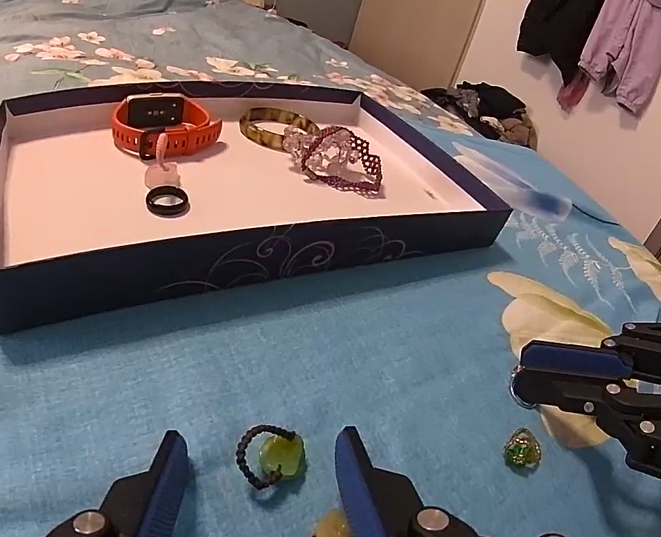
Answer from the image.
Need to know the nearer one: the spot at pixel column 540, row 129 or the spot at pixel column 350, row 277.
spot at pixel column 350, row 277
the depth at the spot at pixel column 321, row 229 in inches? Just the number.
7.2
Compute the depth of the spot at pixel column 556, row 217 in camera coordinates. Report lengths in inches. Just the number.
15.4
